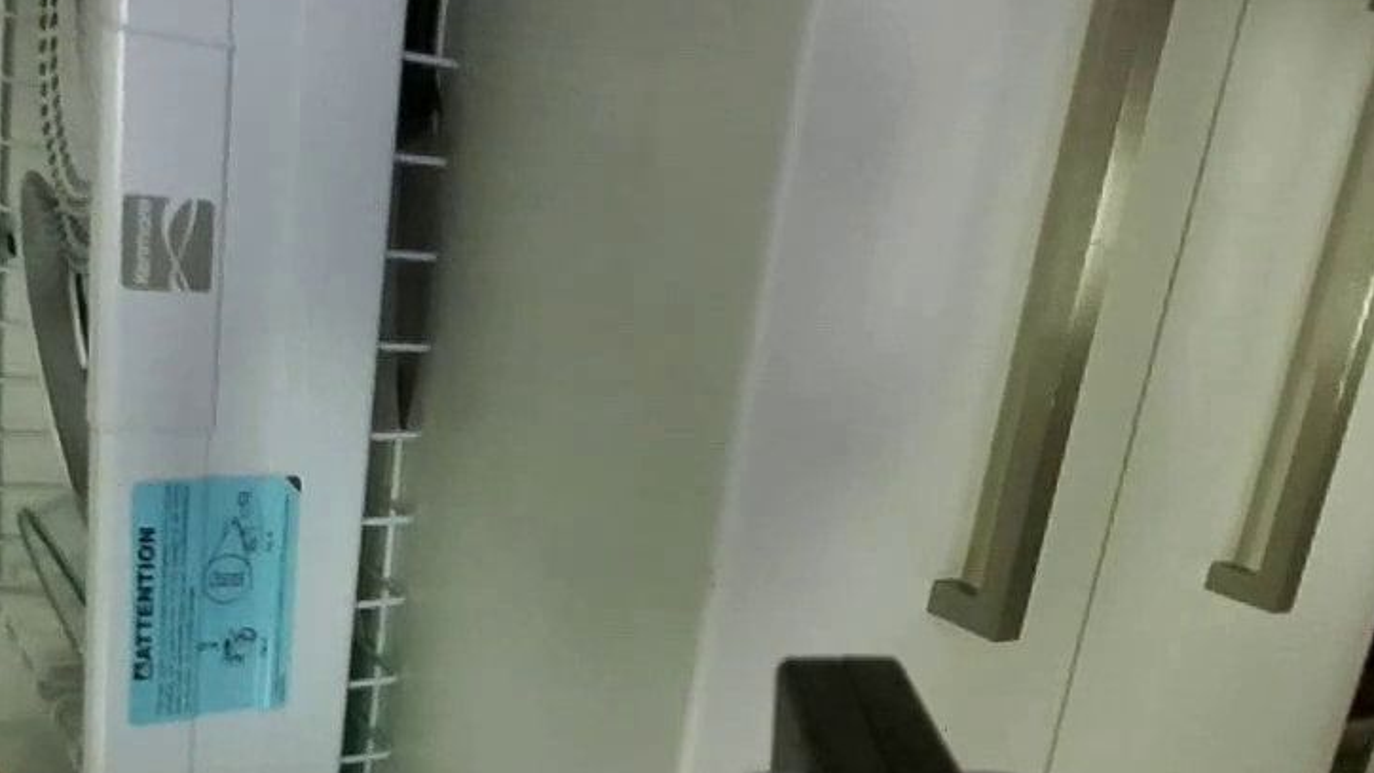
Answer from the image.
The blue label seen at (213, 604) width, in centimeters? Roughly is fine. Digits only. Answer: 6
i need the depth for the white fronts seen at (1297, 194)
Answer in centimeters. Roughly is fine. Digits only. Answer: 51
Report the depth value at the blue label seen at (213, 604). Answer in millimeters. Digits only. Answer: 524
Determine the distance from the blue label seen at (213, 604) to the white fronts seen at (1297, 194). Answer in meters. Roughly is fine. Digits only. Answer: 0.43
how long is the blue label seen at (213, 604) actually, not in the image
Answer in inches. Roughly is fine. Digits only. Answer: 4
